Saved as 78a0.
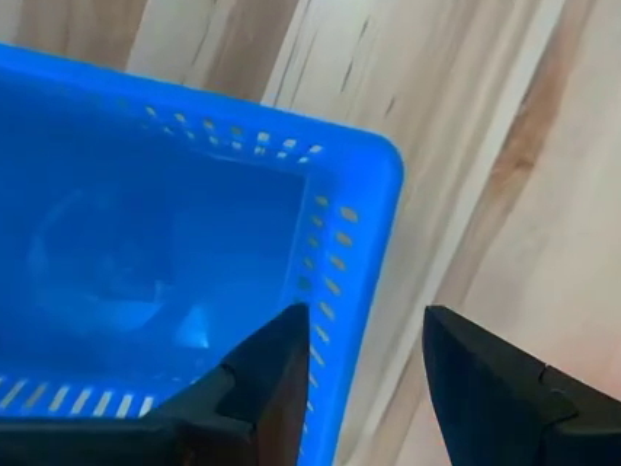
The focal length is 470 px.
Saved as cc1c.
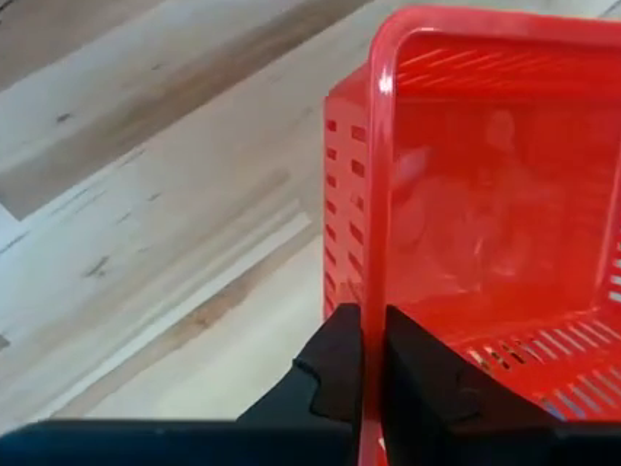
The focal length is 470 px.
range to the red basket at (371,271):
8.9 cm
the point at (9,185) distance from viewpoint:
20.2 cm
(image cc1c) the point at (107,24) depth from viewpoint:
19.8 cm
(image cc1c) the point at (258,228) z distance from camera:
26.4 cm
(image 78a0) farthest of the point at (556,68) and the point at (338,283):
the point at (556,68)
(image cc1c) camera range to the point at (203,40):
21.7 cm
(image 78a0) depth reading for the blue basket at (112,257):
17.0 cm
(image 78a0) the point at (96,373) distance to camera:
17.8 cm
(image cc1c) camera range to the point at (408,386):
7.3 cm
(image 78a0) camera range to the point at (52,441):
3.4 cm
